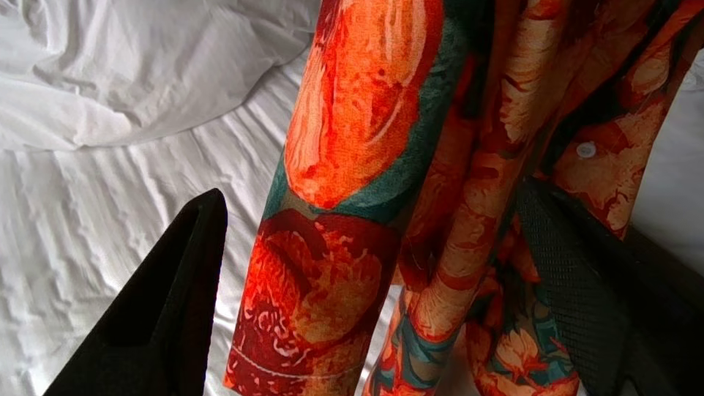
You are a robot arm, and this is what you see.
Can you tell how far point (87, 213) is from the camera?
[A] 77 centimeters
[B] 138 centimeters
[C] 248 centimeters
[D] 446 centimeters
A

Tell me the distance between the camera and point (256, 47).
[A] 171 centimeters
[B] 94 centimeters
B

Find the distance between point (167, 209) and the camera.
[A] 50 centimeters
[B] 77 centimeters
B

How far is point (639, 61) from me, looking through this camera?
[A] 7 centimeters
[B] 26 centimeters
[C] 48 centimeters
[D] 14 centimeters
B

which of point (91, 45) and point (475, 366) does the camera see from farther away
[A] point (475, 366)
[B] point (91, 45)
B

